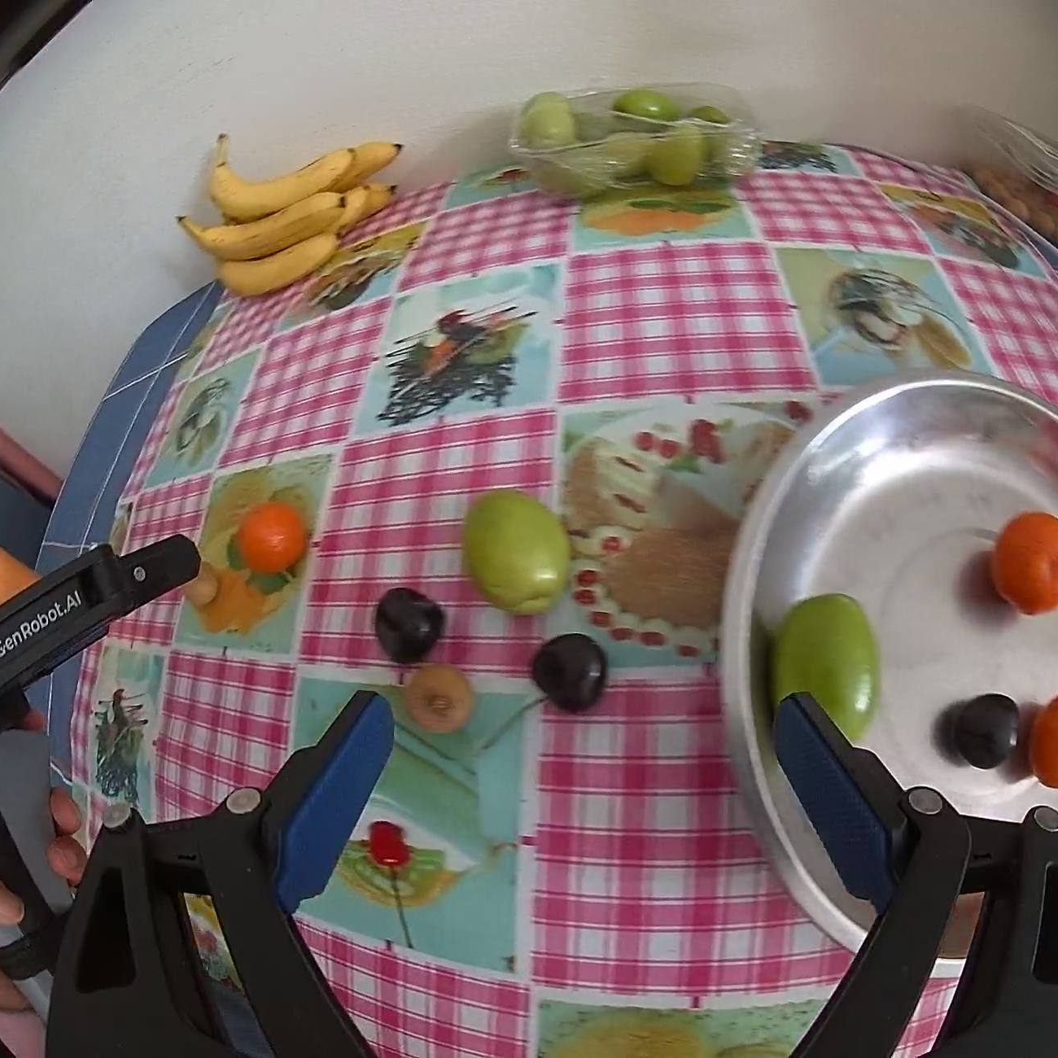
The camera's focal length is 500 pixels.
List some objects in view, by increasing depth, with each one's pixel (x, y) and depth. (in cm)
1. green mango: [825, 647]; 13.5 cm
2. black plum: [570, 669]; 16.1 cm
3. brown round fruit: [439, 698]; 16.3 cm
4. green apple: [516, 552]; 16.5 cm
5. black plum: [408, 623]; 17.7 cm
6. green apple: [629, 151]; 25.4 cm
7. green apple: [676, 158]; 25.7 cm
8. yellow banana bunch: [316, 213]; 29.7 cm
9. yellow banana bunch: [361, 202]; 33.5 cm
10. yellow banana bunch: [274, 272]; 33.5 cm

